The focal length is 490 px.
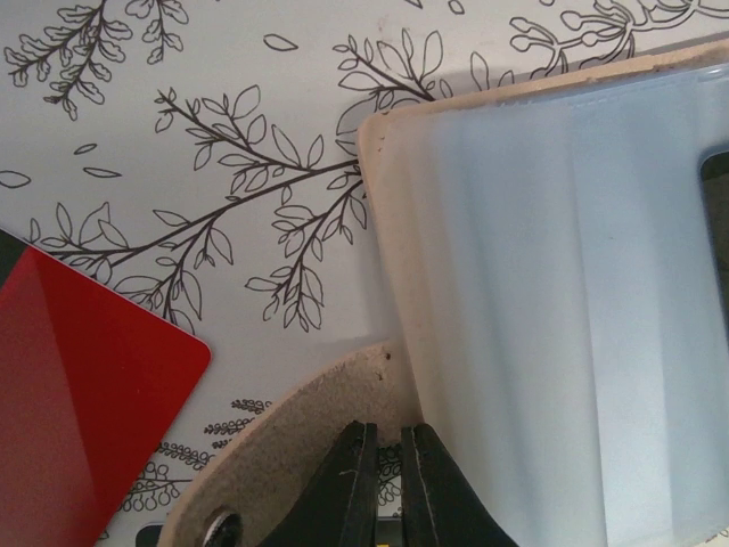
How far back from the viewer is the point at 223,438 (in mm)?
94

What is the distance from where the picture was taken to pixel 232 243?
8.9 cm

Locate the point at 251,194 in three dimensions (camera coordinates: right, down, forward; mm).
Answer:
(-20, -14, 88)

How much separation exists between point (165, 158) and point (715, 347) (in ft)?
0.37

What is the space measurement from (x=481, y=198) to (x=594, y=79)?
0.111 feet

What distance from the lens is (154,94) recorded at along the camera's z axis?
0.08 meters

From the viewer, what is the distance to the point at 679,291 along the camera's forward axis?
0.09 meters

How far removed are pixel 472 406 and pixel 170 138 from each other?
73 millimetres

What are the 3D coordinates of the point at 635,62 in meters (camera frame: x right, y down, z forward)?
(0.052, -0.041, 0.092)

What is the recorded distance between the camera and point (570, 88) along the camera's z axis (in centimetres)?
9.0

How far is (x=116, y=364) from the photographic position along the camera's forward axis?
8.9 centimetres

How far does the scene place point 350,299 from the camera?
9.3 cm

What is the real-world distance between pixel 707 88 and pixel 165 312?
109mm

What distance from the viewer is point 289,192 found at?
0.291ft

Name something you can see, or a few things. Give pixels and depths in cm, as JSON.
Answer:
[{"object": "tan snap strap", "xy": [286, 457], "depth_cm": 9.5}]
